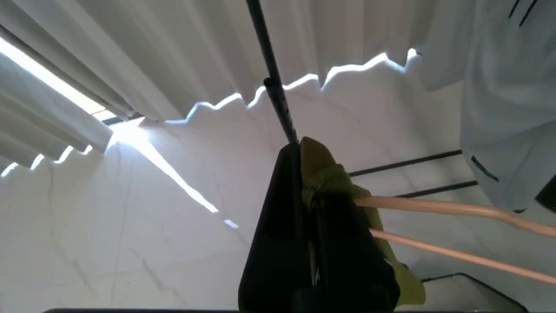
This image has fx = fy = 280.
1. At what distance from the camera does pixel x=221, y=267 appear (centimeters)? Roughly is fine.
120 cm
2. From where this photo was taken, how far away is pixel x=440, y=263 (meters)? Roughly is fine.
1.02 m
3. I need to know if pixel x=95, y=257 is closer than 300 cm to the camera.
yes
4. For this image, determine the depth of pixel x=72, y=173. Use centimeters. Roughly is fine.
164 cm
